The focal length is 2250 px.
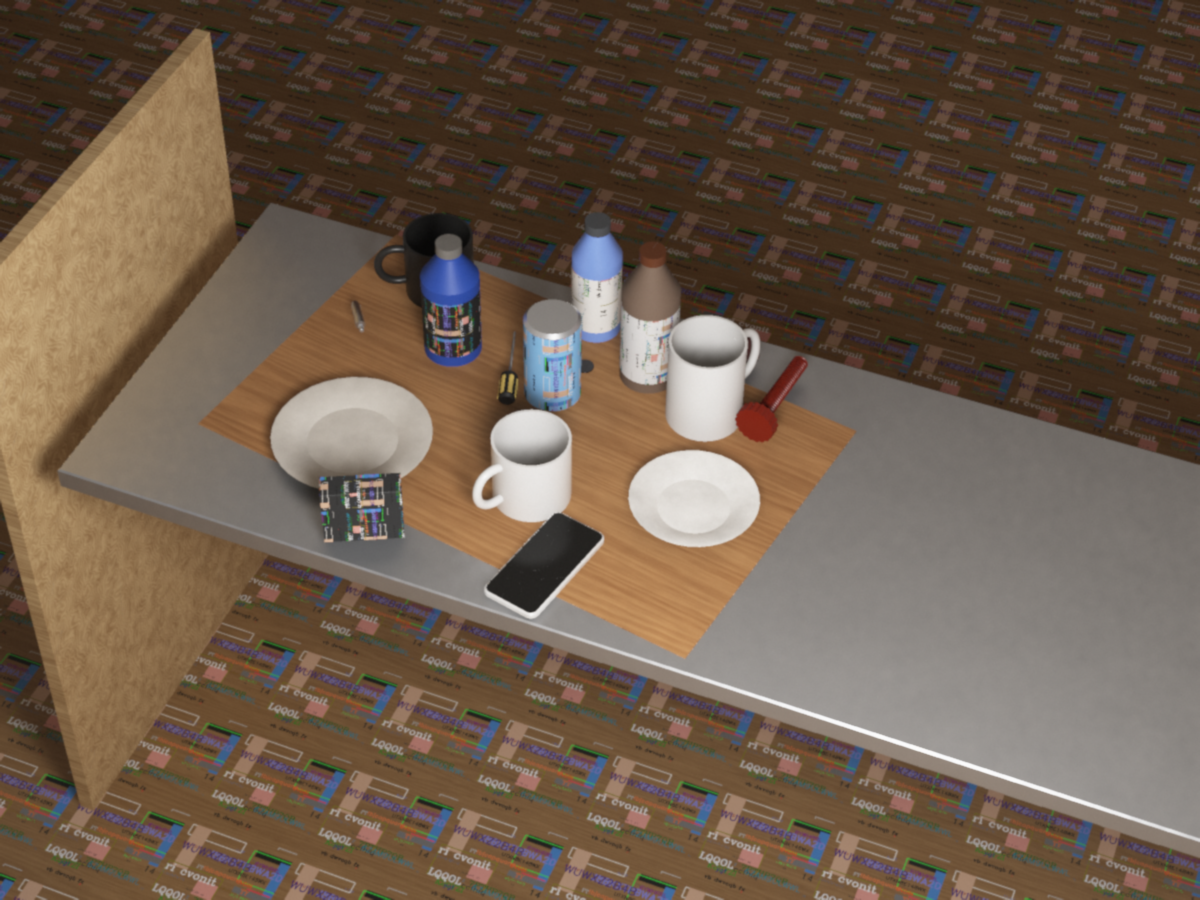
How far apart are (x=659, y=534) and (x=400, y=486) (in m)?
0.286

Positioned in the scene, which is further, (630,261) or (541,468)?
(630,261)

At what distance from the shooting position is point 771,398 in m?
2.575

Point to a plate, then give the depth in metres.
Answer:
[351,430], 2.570 metres

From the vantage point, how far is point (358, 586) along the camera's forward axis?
130.27 inches

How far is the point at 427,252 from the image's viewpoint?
108.33 inches

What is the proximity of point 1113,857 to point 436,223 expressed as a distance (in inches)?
48.54

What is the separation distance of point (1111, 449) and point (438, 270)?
79.5cm

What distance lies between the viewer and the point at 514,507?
97.25 inches

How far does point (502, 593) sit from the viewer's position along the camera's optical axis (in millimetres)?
2398

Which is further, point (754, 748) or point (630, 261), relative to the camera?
point (630, 261)

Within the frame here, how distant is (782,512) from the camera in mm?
2497

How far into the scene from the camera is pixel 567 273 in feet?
12.455

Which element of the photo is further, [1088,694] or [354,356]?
[354,356]

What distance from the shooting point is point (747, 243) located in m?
3.856

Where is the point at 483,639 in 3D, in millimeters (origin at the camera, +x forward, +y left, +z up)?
(3243, 168, -273)

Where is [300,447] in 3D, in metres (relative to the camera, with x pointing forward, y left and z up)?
(2.546, 0.339, 0.003)

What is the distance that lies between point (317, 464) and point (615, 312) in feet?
1.321
